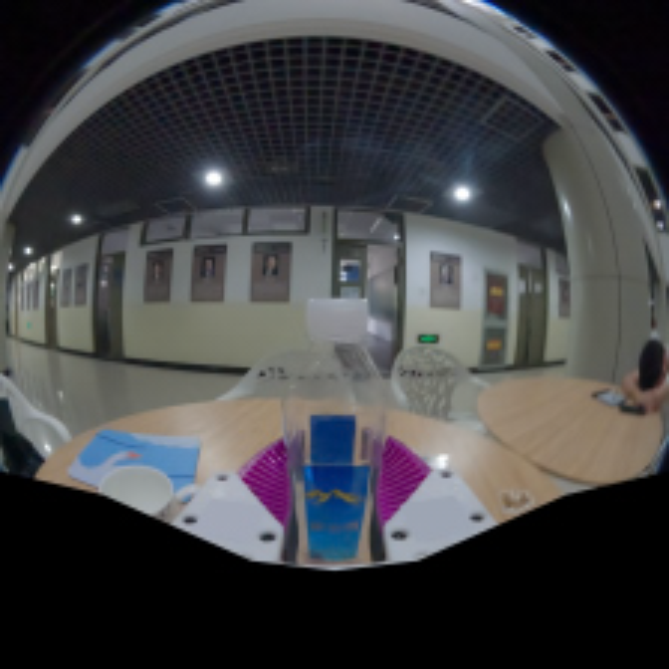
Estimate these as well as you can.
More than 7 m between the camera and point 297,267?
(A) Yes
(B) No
(B) No
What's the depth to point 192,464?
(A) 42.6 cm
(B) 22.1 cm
(A) 42.6 cm
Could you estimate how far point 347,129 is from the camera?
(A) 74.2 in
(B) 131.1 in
(A) 74.2 in
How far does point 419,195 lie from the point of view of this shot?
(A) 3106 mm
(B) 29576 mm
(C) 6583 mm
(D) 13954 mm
(A) 3106 mm
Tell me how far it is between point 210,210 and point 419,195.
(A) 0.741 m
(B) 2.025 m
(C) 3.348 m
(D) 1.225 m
(C) 3.348 m
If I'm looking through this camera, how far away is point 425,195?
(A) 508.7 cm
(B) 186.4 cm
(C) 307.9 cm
(C) 307.9 cm
